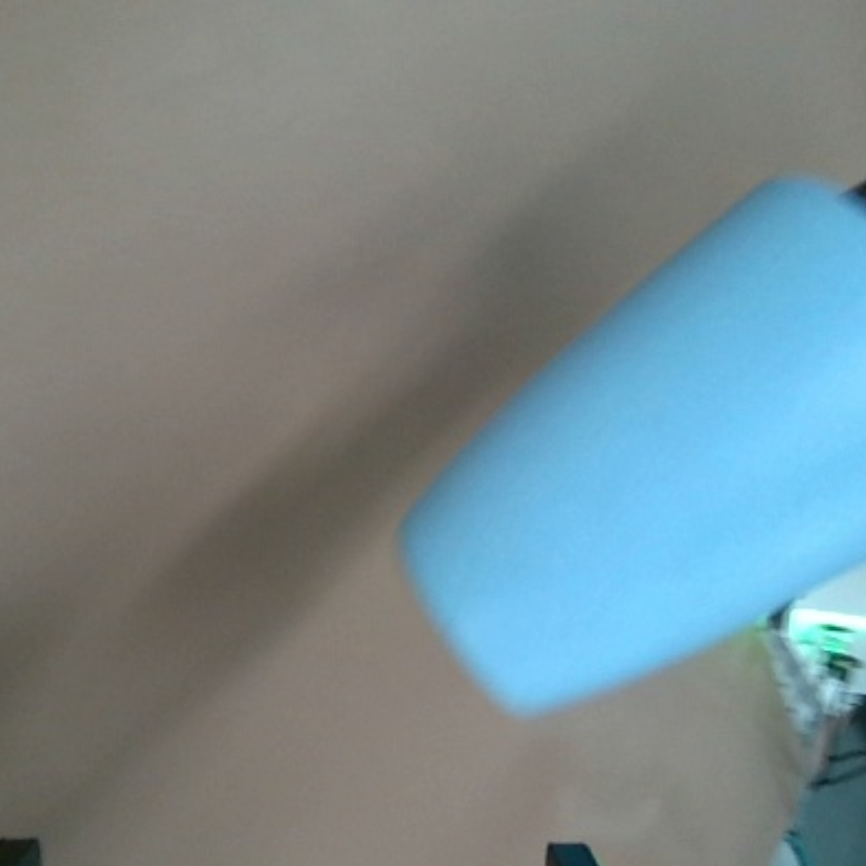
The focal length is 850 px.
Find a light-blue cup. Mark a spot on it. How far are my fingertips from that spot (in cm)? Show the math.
Where the fingertips would meet: pixel (298, 859), depth: about 16.4 cm
Light-blue cup: pixel (796, 396), depth: about 23.7 cm
Forward = object depth - fingertip depth = 23.7 - 16.4 = 7.3 cm
Right of the fingertips: about 13.5 cm
Down from the fingertips: about -10.1 cm
Straight-line distance = sqrt(forward^2 + right^2 + down^2) = sqrt(7.3^2 + 13.5^2 + (-10.1)^2) = 18.4 cm
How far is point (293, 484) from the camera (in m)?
0.530
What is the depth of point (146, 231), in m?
0.470
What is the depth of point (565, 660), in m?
0.280
